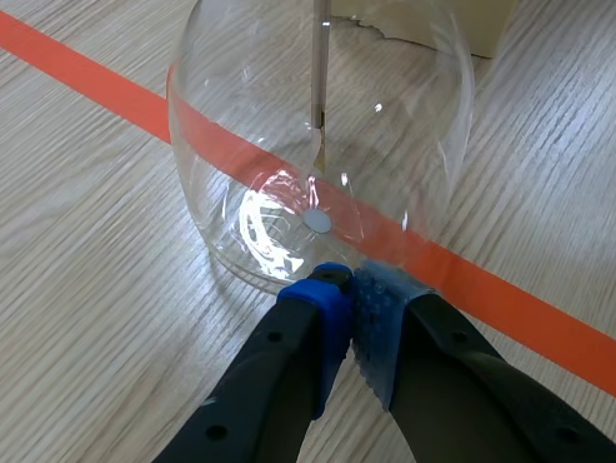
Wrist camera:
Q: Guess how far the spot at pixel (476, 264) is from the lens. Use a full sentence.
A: The photo places the spot at pixel (476, 264) at a depth of 18.8 centimeters.
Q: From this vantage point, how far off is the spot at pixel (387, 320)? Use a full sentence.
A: The depth of the spot at pixel (387, 320) is 10.7 centimeters.
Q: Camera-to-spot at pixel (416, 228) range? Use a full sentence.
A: Along the camera's viewing axis, the spot at pixel (416, 228) is 19.5 centimeters out.
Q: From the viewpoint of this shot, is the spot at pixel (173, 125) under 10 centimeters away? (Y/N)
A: N
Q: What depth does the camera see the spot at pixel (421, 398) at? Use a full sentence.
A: The distance from the camera to the spot at pixel (421, 398) is 9.5 centimeters.
